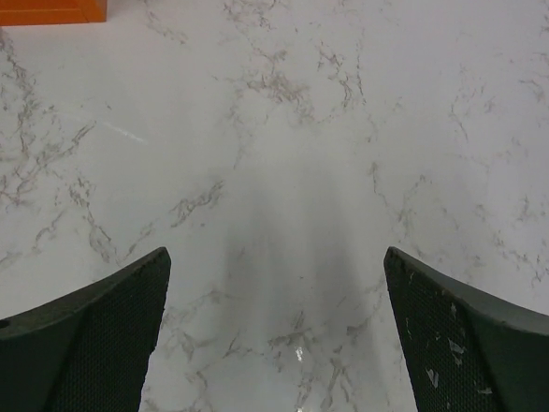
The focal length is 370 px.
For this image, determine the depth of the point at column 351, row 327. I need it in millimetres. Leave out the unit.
199
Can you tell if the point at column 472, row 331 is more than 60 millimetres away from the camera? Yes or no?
Yes
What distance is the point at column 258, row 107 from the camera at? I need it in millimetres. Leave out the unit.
241
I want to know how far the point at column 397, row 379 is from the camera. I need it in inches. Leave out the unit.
7.5
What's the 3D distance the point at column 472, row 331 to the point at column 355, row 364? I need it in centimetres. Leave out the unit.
12.6
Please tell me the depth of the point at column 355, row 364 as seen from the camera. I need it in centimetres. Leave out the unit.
19.3
